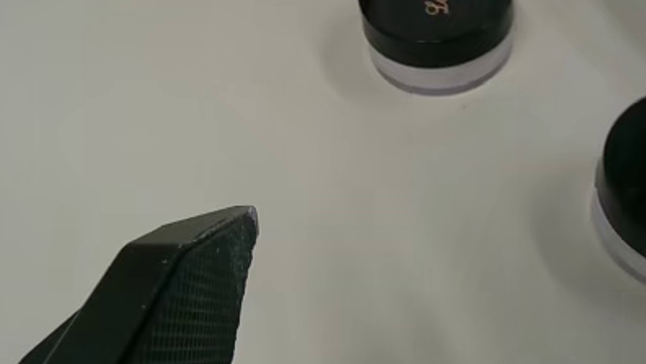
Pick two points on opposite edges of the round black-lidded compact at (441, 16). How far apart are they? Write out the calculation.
True size ≈ 4.8 cm
Edge pixels: (362, 16), (511, 16)
Apparent size = 511 - 362 = 149 px
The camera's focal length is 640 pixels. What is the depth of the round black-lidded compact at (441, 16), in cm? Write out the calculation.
Distance = focal length * true size / apparent size = 640 * 4.8 / 149 = 20.6 cm
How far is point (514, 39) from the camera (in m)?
0.229
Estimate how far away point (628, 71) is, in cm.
21.4
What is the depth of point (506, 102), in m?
0.214
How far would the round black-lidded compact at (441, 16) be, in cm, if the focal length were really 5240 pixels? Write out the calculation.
Distance = focal length * true size / apparent size = 5240 * 4.8 / 149 = 168.8 cm
